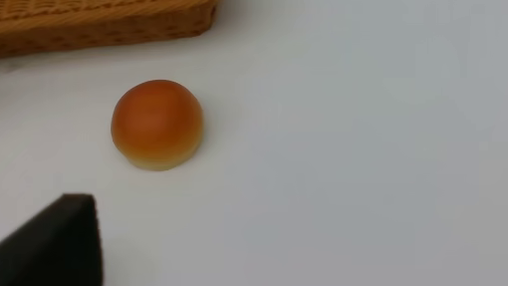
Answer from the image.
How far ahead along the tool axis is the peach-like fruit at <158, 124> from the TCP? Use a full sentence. Along where the gripper points, the separation between its tips and the peach-like fruit at <158, 124> is 27.6 cm.
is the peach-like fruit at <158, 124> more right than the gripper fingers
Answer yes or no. No.
